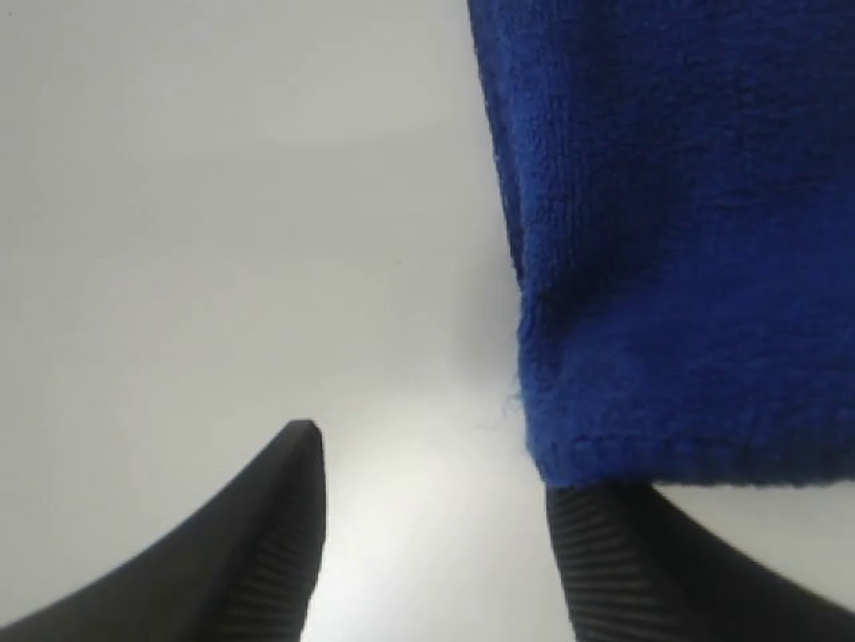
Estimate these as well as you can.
The blue towel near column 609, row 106: nearer than 5.1 cm to the end effector's fingertips? Reply YES or NO.
NO
